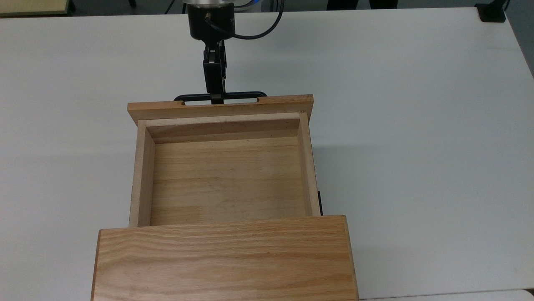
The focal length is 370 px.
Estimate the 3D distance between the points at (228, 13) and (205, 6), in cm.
3.8
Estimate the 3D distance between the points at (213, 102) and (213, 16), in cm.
14.4
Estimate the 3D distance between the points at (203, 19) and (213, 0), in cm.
3.4
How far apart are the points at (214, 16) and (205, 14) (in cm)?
1.4
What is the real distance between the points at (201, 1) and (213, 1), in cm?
1.9
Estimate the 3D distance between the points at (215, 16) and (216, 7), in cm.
4.6
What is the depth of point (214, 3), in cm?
57.3
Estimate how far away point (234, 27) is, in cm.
61.4
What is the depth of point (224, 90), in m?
0.700
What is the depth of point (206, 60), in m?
0.582
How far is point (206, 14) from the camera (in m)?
0.576
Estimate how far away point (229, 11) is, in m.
0.588
